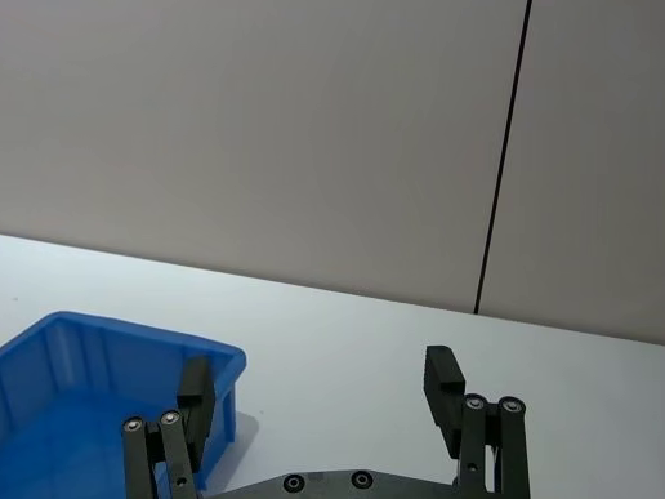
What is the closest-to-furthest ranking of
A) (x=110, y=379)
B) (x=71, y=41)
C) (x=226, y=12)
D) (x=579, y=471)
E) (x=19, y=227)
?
(x=579, y=471), (x=110, y=379), (x=226, y=12), (x=71, y=41), (x=19, y=227)

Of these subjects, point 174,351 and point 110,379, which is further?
point 110,379

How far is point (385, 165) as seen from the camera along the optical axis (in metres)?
0.538

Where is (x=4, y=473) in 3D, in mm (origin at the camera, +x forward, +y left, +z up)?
(340, 227, -155)

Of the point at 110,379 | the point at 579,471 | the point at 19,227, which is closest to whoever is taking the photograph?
the point at 579,471

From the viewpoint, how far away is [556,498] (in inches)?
14.21

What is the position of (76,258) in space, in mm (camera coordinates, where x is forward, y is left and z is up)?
(640, 332, -12)

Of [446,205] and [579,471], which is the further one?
[446,205]

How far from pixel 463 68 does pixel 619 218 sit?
20.8cm

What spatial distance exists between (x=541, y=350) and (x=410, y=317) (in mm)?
133

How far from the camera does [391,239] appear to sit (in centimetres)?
57.0

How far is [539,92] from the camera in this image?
0.473 metres

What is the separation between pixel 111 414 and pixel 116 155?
335 mm

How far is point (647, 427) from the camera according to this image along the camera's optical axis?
42.4 centimetres

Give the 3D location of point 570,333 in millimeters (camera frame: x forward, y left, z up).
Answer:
(538, -245, -86)

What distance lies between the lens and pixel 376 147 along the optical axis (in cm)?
53.2

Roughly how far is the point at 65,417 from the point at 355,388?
9.41 inches

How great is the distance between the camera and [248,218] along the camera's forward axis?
0.601 meters

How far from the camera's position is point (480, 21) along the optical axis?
1.515ft

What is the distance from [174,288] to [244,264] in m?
0.089

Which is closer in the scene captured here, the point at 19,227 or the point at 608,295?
the point at 608,295

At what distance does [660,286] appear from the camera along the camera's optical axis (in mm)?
514

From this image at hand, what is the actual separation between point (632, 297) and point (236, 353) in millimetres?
405
